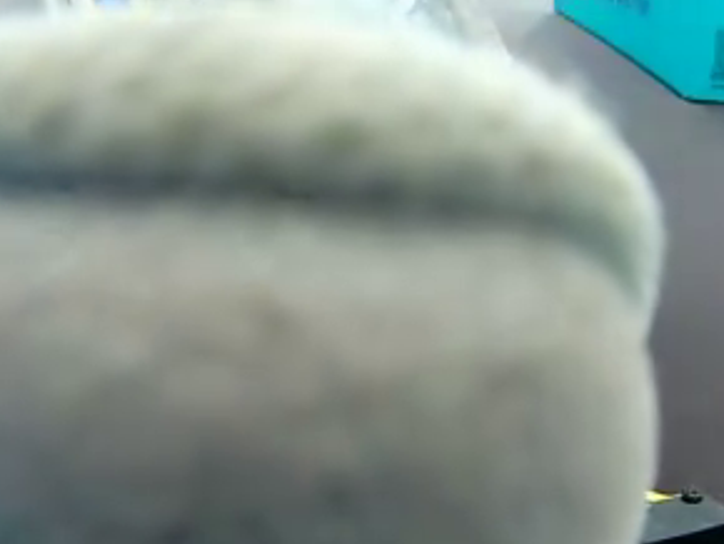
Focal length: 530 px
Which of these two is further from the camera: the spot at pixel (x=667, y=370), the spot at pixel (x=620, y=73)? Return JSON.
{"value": "spot at pixel (x=620, y=73)"}
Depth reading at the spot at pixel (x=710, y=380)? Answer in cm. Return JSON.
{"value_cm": 14.0}
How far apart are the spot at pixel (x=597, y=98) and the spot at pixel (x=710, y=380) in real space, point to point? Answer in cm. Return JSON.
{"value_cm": 25.1}
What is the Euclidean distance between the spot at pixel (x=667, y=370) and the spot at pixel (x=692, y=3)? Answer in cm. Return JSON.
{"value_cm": 30.5}
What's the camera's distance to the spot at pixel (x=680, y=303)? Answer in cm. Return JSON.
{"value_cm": 17.0}
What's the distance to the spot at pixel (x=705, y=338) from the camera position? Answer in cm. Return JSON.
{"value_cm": 15.5}
